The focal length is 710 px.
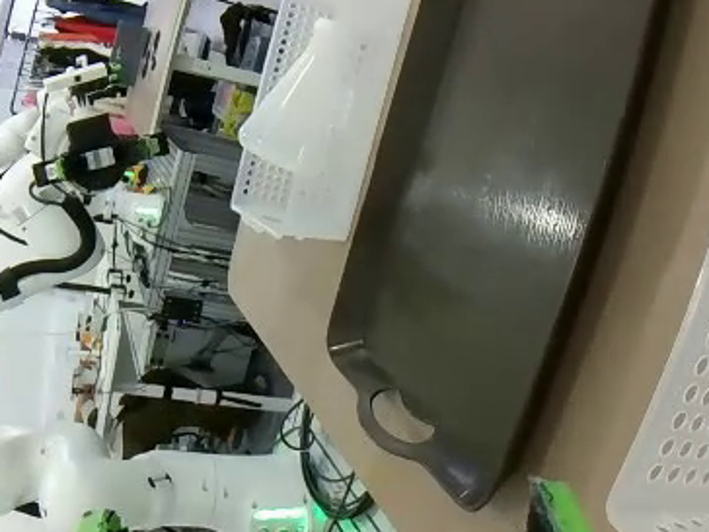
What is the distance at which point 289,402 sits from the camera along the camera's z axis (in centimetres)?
295.5

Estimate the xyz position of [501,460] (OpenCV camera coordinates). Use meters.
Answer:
(0.091, 0.117, 0.413)

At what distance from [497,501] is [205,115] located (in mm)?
4001

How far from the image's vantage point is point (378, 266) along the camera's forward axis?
25.08 inches

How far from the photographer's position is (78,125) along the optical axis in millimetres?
747

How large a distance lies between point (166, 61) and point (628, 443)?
2.116 metres

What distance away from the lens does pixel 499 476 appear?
413mm

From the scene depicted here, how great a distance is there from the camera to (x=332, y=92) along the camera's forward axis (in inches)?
26.26

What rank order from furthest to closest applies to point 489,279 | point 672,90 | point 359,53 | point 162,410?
1. point 162,410
2. point 359,53
3. point 489,279
4. point 672,90

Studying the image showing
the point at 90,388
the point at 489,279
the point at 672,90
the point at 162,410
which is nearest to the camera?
the point at 672,90

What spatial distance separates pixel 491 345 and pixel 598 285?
10.1 cm

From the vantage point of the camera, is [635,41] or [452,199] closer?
[635,41]

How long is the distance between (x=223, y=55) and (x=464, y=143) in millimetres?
3923

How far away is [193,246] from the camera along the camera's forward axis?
2637 millimetres

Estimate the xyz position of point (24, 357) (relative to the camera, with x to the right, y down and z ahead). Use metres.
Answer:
(-1.300, 0.338, 2.563)

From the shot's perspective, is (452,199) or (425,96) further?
(425,96)

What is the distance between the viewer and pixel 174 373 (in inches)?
122.46

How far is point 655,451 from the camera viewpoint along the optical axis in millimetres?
263

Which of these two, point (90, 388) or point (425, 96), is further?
point (90, 388)

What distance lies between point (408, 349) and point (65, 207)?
494 millimetres

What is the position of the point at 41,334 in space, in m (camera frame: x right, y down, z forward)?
(-1.243, 0.251, 2.619)

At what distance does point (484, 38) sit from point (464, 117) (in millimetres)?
69

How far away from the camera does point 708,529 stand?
26.3cm
